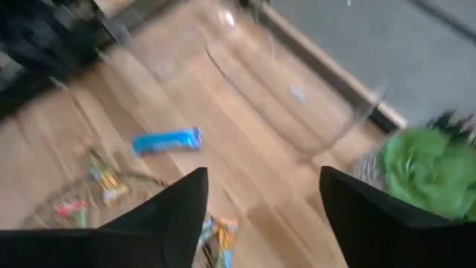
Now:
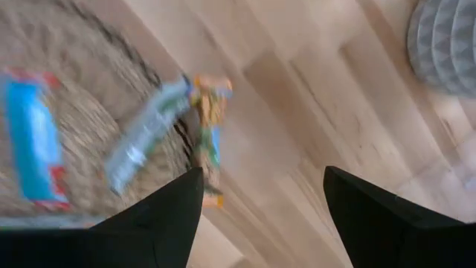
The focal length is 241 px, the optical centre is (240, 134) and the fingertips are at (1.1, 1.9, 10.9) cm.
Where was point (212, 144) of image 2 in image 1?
[225, 264]
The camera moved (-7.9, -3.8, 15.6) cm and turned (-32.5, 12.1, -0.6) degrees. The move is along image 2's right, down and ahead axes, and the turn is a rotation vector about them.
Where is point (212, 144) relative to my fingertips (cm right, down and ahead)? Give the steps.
Same point in image 1: (225, 264)
Lens distortion: small
Without the rotation = (225, 264) rotated by (32.5, -12.1, 0.6) degrees = (176, 117)
Parallax in x = 176 − 212 = -36 px
Pixels from centre = 176 − 240 = -64 px
Depth = (focal length × move right − pixels from centre × move ahead) / parallax = (241 × (-7.9) − (-64) × 15.6) / (-36) = (-1903.9 − (-998.4)) / (-36) = -905.5 / (-36) = 25.2 cm
Right of the camera = (x − centre x) × depth / focal length = (212 − 240) × 25.2 / 241 = -2.9 cm
Down from the camera = (y − centre y) × depth / focal length = (144 − 134) × 25.2 / 241 = 1.0 cm
Offset = (right, down, depth) − fingertips = (-2.9, 1.0, 25.2) − (1.1, 1.9, 10.9) = (-4.0, -0.9, 14.3) cm
If I closed now, would that point be between the fingertips? no
